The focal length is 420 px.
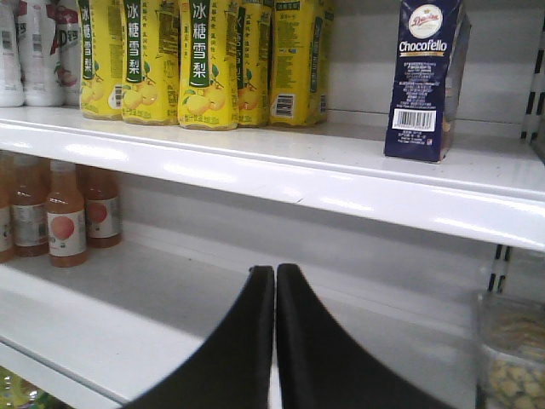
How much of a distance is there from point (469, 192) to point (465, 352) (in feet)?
1.38

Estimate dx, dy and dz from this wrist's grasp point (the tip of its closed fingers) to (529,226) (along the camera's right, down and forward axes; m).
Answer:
(0.147, -0.012, 0.125)

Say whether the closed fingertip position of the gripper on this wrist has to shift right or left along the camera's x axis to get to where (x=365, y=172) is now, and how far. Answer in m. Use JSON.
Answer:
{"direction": "right", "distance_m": 0.064}

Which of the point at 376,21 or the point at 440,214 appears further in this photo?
the point at 376,21

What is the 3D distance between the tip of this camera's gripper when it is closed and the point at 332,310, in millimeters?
581

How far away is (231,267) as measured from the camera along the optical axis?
0.79m

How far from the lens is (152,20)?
17.80 inches

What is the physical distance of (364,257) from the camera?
2.181 feet

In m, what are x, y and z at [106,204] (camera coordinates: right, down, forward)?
(-0.338, 0.019, 0.855)

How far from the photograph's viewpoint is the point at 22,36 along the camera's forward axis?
2.078 feet

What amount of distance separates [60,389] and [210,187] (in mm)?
356

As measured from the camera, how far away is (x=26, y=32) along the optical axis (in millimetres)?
634

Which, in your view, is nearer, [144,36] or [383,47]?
[144,36]

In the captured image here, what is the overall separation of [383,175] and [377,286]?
41.8cm

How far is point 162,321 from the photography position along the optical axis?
63.1 centimetres

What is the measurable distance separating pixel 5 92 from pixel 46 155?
27.4 cm

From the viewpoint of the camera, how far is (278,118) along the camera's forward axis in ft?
1.78

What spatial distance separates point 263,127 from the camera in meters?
0.53

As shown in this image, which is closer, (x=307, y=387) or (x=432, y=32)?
(x=307, y=387)

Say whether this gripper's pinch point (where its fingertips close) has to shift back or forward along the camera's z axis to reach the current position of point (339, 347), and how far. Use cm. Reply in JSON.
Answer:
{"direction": "back", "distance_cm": 4.4}

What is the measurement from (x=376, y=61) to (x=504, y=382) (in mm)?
428

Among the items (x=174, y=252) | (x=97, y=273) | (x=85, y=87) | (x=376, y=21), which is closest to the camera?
(x=85, y=87)

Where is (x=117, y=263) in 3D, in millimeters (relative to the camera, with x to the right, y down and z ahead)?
(-299, 132, 810)

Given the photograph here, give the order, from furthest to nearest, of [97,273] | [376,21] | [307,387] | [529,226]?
[97,273]
[376,21]
[529,226]
[307,387]

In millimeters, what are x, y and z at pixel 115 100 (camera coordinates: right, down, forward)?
(-189, -112, 503)

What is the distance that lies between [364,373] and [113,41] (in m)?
0.51

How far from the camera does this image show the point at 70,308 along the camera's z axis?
655 mm
